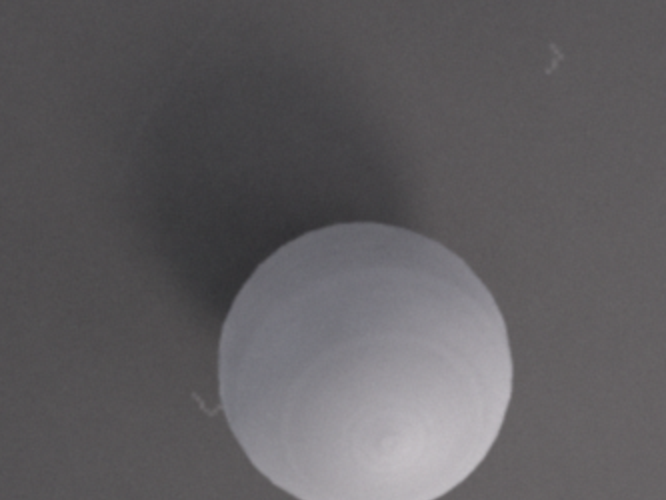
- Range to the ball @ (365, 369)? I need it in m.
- 0.102 meters, roughly.
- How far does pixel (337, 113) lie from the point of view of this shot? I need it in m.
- 0.130 meters.
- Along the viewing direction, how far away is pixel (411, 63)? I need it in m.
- It's roughly 0.129 meters from the lens.
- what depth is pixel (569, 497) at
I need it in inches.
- Its depth is about 6.2 inches.
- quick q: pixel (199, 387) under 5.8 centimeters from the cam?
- No.
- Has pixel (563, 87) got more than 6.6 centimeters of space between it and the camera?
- Yes.
